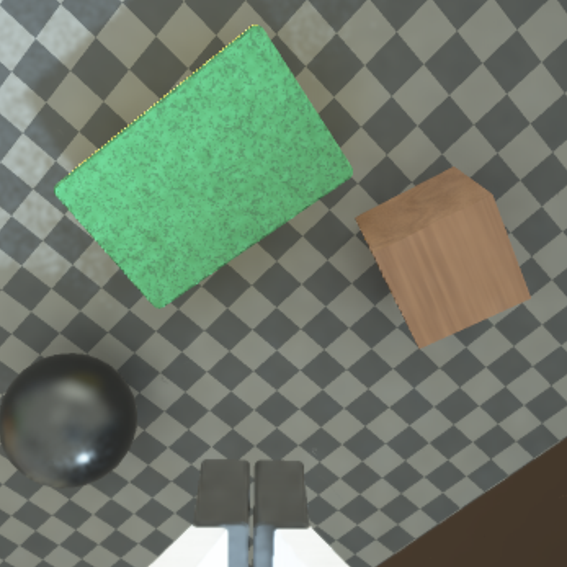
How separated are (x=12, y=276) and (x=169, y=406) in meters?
0.107

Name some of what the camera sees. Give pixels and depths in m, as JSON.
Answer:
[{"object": "block", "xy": [445, 255], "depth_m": 0.254}, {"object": "ball", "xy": [67, 420], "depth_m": 0.266}, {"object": "sponge", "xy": [206, 170], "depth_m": 0.250}]

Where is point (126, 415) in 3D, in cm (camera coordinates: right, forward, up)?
(-7.6, 28.7, -6.4)

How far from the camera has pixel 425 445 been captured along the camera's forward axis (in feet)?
1.161

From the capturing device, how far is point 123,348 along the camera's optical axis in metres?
0.320

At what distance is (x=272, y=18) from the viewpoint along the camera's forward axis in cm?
26.4

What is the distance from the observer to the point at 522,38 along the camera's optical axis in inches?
10.72

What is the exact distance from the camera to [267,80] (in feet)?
0.780

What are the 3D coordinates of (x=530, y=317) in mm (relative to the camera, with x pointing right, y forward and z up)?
(129, 324, -18)

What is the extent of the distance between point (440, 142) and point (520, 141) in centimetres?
3.6

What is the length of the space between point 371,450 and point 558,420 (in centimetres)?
10.7

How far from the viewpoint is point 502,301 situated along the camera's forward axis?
263 mm

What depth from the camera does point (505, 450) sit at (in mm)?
358

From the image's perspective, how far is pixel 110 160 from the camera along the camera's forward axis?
246 millimetres
